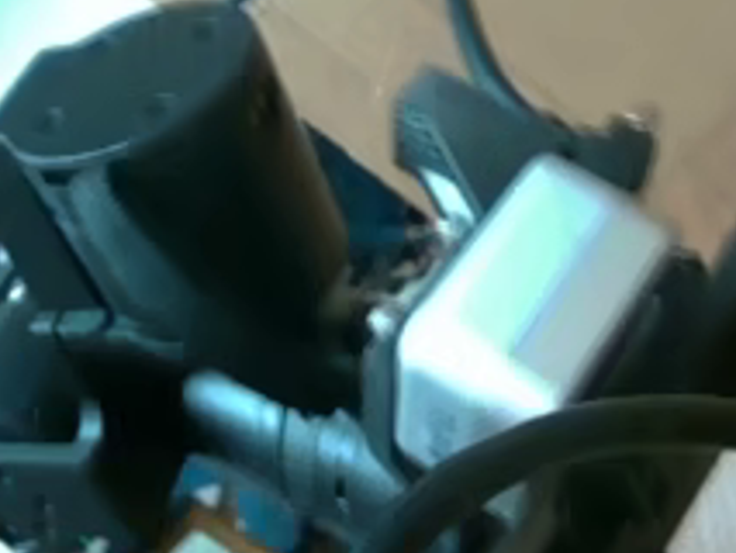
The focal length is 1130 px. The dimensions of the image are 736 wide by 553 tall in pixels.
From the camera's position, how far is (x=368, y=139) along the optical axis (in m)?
0.937

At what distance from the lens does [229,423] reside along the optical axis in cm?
25.7

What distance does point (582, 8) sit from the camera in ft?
2.843

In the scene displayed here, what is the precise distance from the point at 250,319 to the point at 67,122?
5.6 centimetres

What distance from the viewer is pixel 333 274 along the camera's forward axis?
0.832 ft

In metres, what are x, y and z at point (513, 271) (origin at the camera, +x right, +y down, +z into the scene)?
(0.020, -0.001, 0.153)

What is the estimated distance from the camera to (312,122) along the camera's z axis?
93.2cm

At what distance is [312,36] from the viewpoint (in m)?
0.893

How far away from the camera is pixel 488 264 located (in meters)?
0.154

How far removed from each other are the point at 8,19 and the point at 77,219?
3494 millimetres

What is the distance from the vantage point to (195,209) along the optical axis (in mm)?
219

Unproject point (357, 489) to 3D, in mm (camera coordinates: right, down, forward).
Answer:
(-2, 45, 238)

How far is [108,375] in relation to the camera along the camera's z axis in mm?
264

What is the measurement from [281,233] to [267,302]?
0.016 metres

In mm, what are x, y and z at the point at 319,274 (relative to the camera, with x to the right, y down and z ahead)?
(-11, 0, 247)
